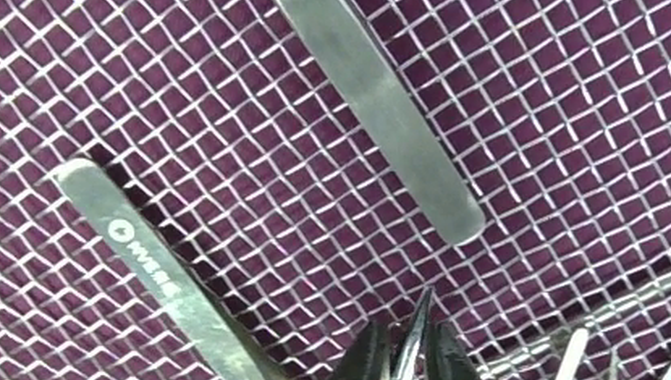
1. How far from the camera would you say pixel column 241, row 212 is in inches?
5.7
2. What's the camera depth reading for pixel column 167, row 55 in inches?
5.3
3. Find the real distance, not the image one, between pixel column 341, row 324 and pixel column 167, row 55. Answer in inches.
2.6
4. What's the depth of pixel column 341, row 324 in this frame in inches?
6.0
